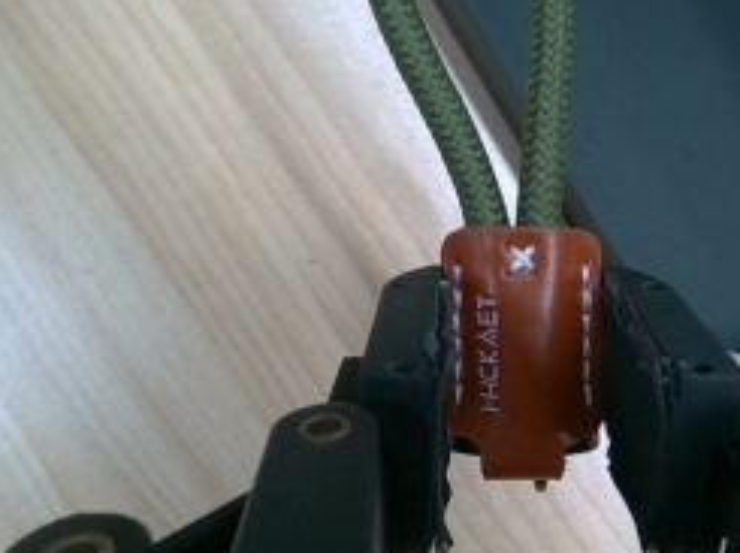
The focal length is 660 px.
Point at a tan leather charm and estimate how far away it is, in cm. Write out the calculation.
Pixel: (524, 273)
Edge pixels: (521, 228), (521, 475)
Span in pixels = 475 - 228 = 247 px
Physical span ≈ 3.6 cm
Distance from the camera = focal length · physical span / span in pixels = 660 · 3.6 / 247 = 9.6 cm
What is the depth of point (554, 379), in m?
0.094
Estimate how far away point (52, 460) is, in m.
0.212
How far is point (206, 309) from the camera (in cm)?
21.7
